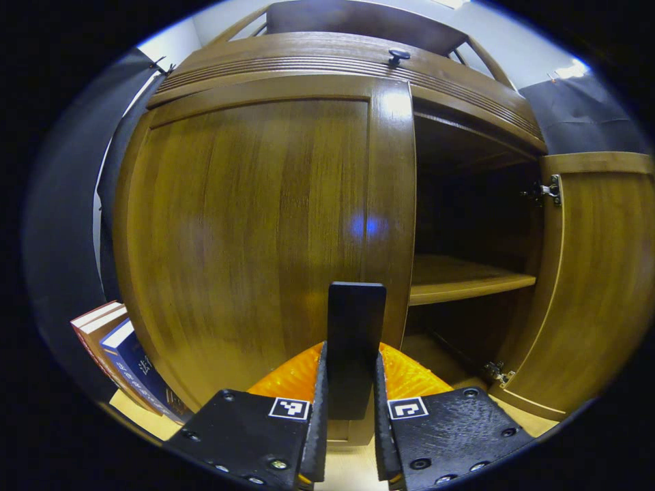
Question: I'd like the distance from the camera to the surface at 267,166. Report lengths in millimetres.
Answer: The surface at 267,166 sits about 147 millimetres away.

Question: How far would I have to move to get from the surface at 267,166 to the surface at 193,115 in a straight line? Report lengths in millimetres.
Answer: Close to 102 millimetres.

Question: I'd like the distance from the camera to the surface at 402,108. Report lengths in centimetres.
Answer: Roughly 12.9 centimetres from the viewpoint.

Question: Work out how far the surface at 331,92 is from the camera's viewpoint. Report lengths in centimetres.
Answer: That's 13.2 centimetres.

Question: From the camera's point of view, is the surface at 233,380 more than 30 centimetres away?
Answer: No

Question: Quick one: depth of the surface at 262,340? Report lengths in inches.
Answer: Close to 6.4 inches.

